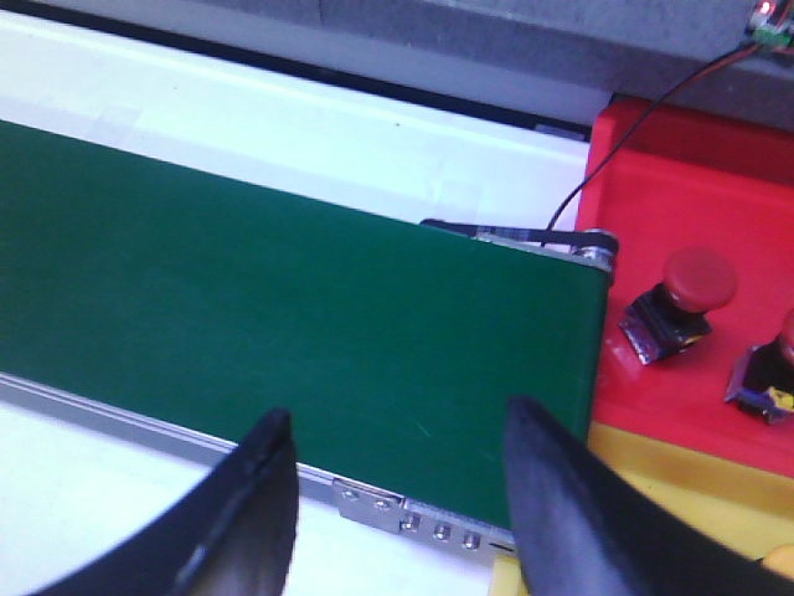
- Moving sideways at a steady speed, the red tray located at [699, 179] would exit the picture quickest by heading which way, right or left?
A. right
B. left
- A.
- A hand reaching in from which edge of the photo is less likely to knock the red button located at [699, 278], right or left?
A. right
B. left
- B.
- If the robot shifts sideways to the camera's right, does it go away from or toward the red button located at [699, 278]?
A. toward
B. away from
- A.
